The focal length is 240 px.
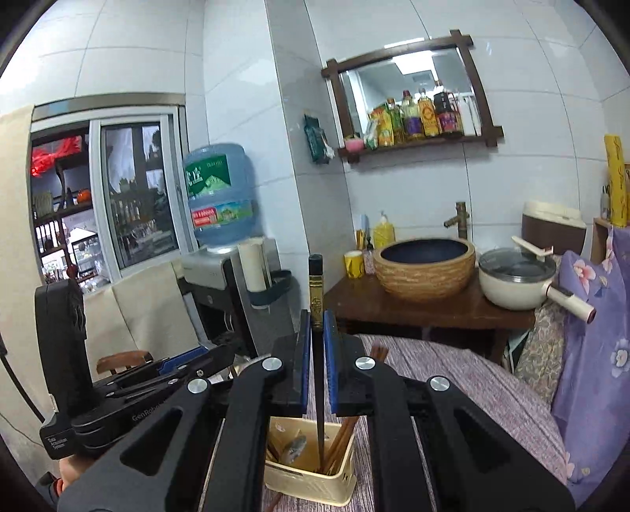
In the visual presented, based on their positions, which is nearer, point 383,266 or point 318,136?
point 383,266

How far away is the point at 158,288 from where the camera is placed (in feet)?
2.791

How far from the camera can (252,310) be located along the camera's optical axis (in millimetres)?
863

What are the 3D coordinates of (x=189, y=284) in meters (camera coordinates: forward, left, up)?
(0.933, 0.539, -0.130)

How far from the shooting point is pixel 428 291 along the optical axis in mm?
676

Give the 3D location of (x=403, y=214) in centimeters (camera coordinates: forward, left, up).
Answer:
(105.4, -40.4, 18.6)

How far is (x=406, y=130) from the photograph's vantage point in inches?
33.91

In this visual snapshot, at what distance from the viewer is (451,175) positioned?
88.2 centimetres

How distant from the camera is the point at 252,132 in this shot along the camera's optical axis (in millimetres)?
878

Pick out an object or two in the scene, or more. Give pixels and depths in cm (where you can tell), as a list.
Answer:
- water dispenser (220,197)
- woven-pattern basin (425,267): 65.7 cm
- dark wooden counter (412,307): 72.6 cm
- cream utensil holder (311,486)
- black chopstick (316,291)
- white lidded pot (515,279): 48.2 cm

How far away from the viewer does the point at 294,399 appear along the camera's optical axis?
6.4cm

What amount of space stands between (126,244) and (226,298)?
0.520 m

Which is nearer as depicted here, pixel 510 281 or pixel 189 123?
pixel 510 281

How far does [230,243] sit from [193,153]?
37.4cm

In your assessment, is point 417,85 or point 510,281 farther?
point 417,85

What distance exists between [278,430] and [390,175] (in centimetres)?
105.6

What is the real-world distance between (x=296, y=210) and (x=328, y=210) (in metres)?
0.196

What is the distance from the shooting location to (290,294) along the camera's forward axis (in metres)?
1.024
